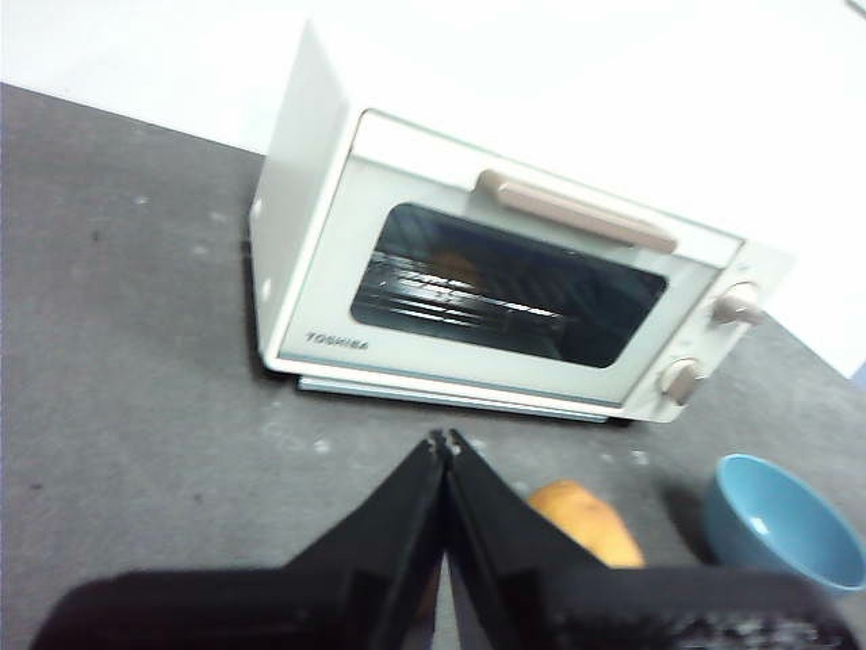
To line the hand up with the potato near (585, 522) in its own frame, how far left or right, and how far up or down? right 8.0 centimeters, down 15.7 centimeters
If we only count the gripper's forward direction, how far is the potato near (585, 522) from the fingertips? ~18.5 centimeters
